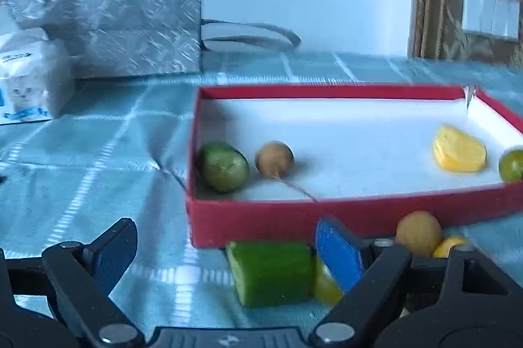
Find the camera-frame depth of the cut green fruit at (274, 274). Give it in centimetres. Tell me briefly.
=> About 15.5 cm.
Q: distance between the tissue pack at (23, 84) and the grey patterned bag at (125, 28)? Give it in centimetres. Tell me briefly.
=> Close to 16.9 cm.
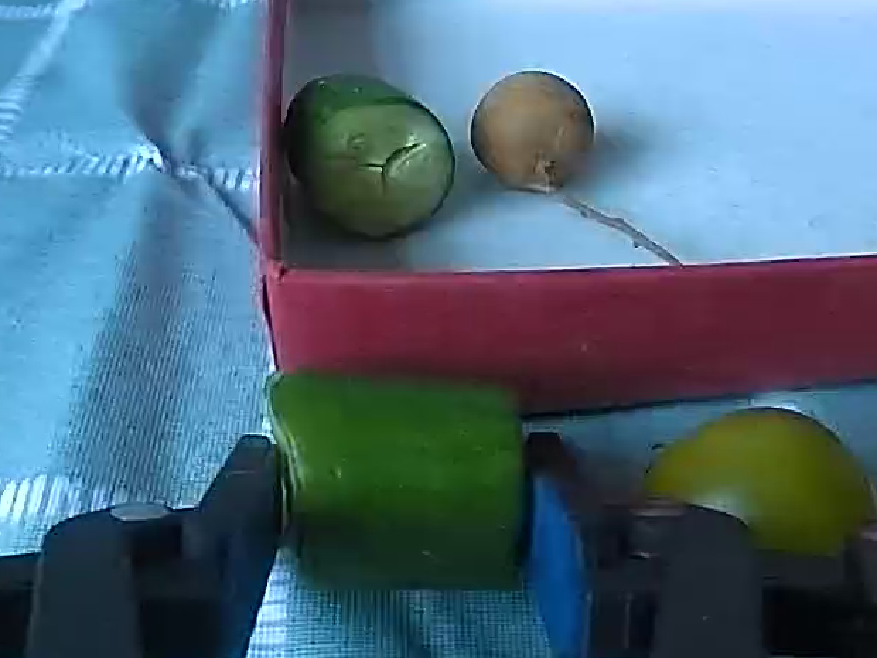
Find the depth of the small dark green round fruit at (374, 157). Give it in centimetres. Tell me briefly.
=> About 21.5 cm.
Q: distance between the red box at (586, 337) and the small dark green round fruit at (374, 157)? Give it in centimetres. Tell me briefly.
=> Close to 6.4 cm.
